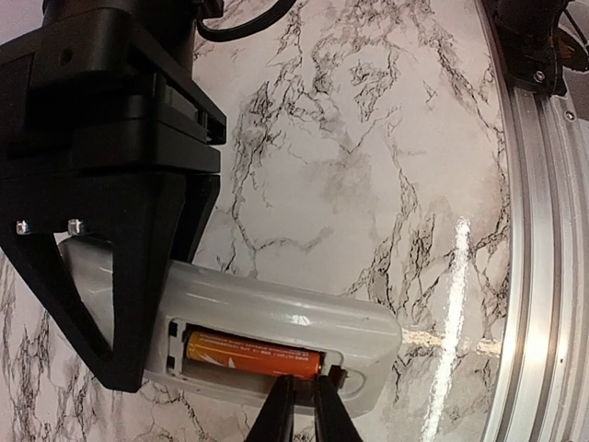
Query: Say how far pixel (86,373) is from pixel (354,380).
1. 24.4 centimeters
2. 51.5 centimeters
3. 35.5 centimeters
Result: 1
Query: Depth estimate for pixel (86,373), please.
1. 20.6 centimeters
2. 5.3 centimeters
3. 2.7 centimeters
4. 10.4 centimeters
Result: 1
Query: How far does pixel (530,61) lie from the point of view of this shot?
1. 10.4 centimeters
2. 21.6 centimeters
Result: 2
Query: Which is closer to where the photo was taken from, pixel (107,243) or pixel (349,113)?
1. pixel (349,113)
2. pixel (107,243)
Result: 2
Query: How far into the scene is pixel (208,44), counting from the camera?
1. 30.4 centimeters
2. 18.1 centimeters
3. 6.4 centimeters
4. 10.7 centimeters
Result: 1
